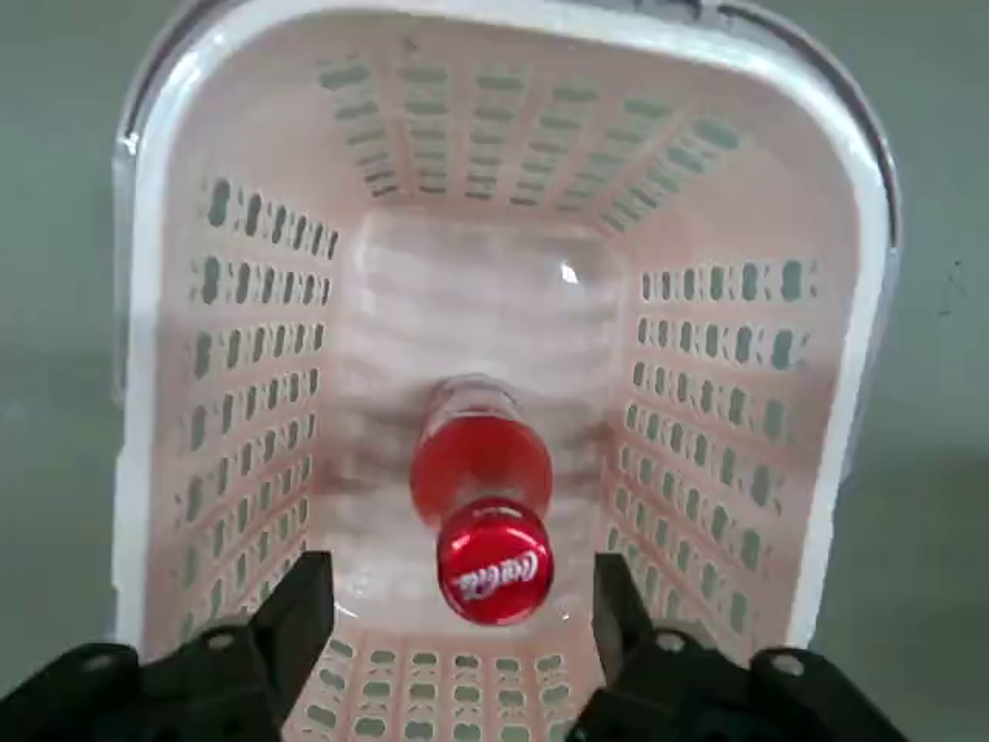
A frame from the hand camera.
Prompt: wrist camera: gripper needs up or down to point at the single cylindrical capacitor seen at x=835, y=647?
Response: Single cylindrical capacitor not found.

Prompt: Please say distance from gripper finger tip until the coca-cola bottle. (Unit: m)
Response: 0.019

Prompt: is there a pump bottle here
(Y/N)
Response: N.

